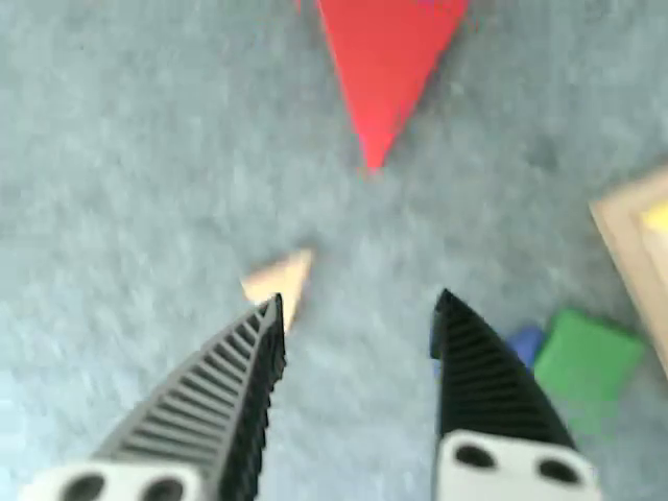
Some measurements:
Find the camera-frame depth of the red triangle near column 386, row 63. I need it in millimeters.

174 mm

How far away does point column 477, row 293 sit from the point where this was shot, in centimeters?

20.0 cm

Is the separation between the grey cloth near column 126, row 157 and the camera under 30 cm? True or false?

true

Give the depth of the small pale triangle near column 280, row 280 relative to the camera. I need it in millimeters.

196 mm

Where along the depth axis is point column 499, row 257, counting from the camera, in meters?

0.195 m

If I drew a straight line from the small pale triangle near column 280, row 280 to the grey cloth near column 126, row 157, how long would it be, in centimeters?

8.2 cm

